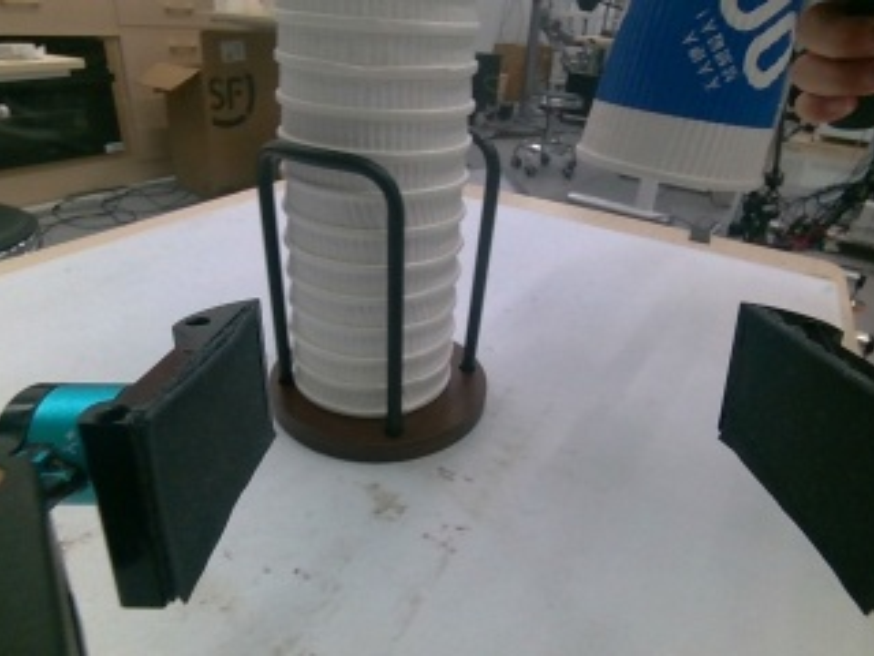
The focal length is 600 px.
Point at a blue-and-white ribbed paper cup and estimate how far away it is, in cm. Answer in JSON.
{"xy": [695, 86], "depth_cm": 21.3}
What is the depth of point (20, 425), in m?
0.07
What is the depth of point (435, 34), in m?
0.20
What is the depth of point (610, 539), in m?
0.23
